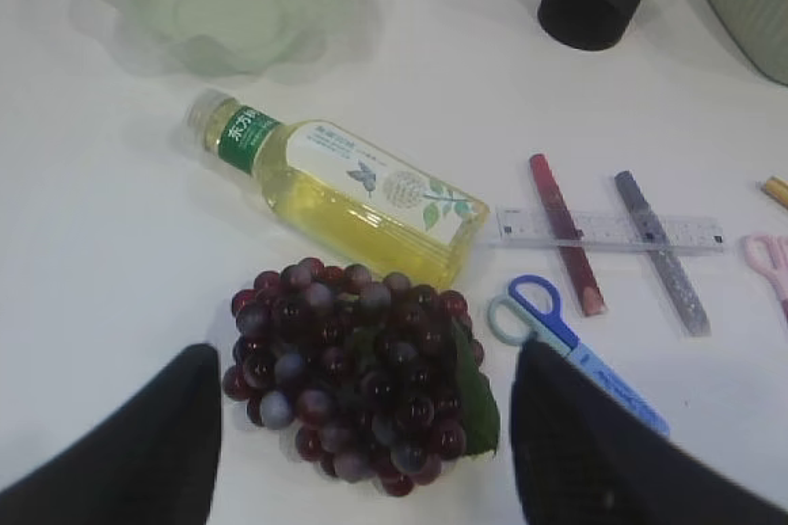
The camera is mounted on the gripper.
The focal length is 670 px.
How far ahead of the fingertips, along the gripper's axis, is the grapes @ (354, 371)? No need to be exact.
0.19 m from the fingertips.

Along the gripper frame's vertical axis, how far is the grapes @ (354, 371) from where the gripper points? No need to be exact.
You'd move 0.13 m down.

